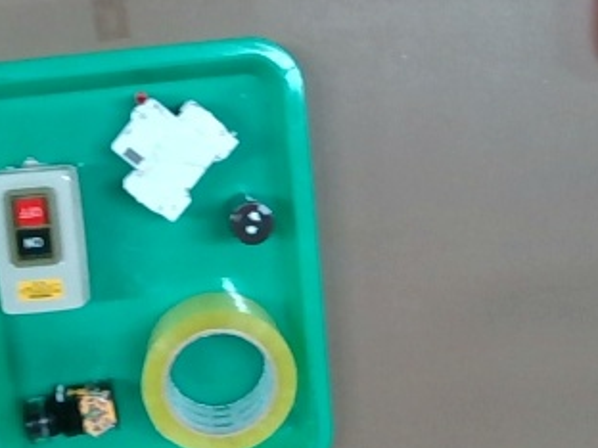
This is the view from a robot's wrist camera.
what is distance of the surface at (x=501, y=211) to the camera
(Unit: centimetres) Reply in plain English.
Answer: 59.5 centimeters, roughly.
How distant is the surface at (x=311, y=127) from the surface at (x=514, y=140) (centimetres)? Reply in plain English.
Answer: roughly 15.8 centimeters
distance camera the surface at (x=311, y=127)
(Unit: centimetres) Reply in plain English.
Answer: The surface at (x=311, y=127) sits about 55.6 centimeters away.
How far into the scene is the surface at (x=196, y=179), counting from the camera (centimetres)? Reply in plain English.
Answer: Roughly 51.2 centimeters from the viewpoint.
